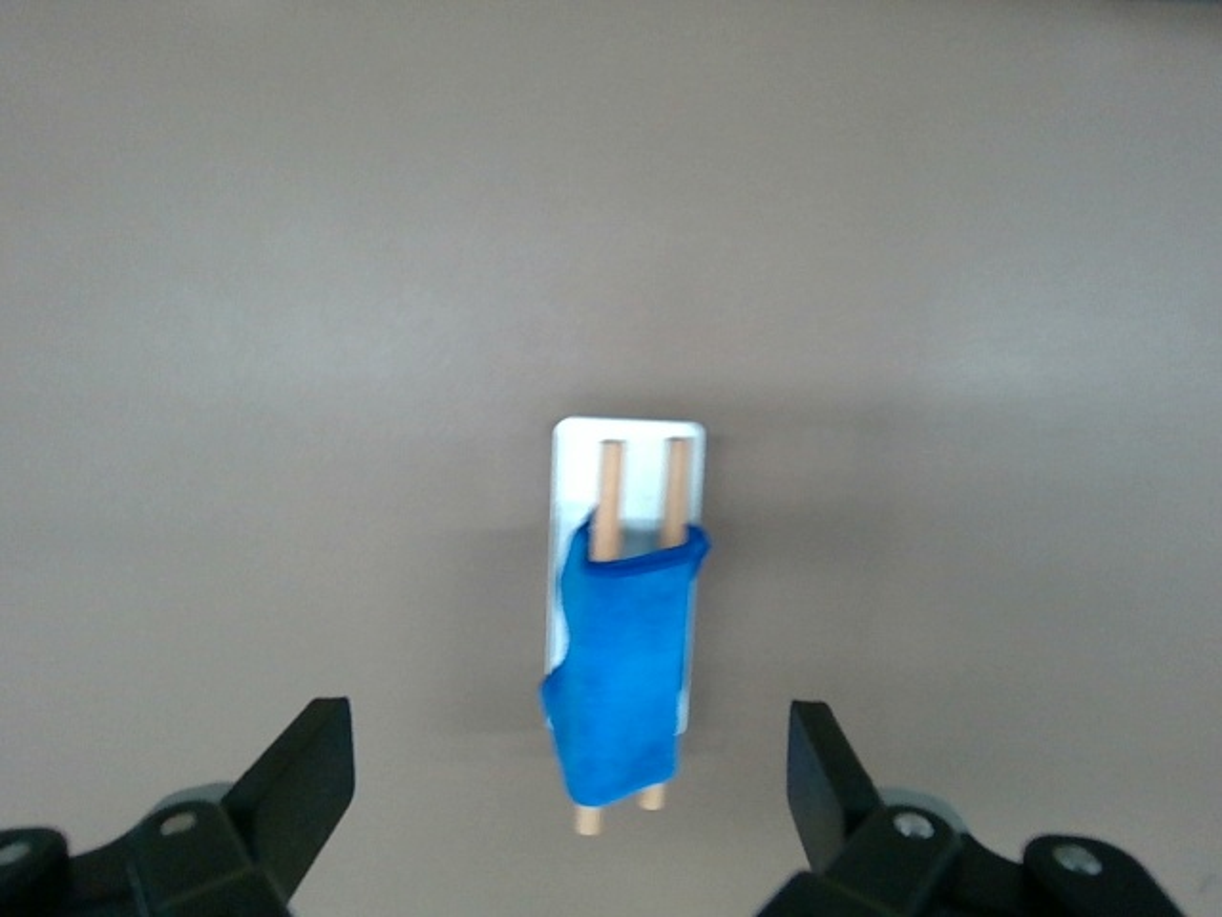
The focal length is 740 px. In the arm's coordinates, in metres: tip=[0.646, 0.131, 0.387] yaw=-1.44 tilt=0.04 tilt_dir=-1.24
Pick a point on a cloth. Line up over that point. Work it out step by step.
Cloth: at (613, 688)
Where the gripper would land: (583, 530)
Gap right in the image ≈ 0.015 m
Gap up in the image ≈ -0.090 m
Image right, in the arm's axes = (cos(yaw), sin(yaw)) = (cos(-1.44), sin(-1.44)) = (0.130, -0.991)
Image up, in the arm's axes = (-sin(yaw), cos(yaw)) = (0.991, 0.130)
Move = gap right * image right + gap up * image up = 0.015 * (0.130, -0.991) + (-0.090) * (0.991, 0.130) = (-0.087, -0.027) m
Goal = tip + move = (0.646, 0.131) + (-0.087, -0.027) = (0.559, 0.104) m
Length of the move = sqrt((-0.087)^2 + (-0.027)^2) = 0.091 m
Already lined up (within 0.02 m)? 0.091 >= 0.02, so no
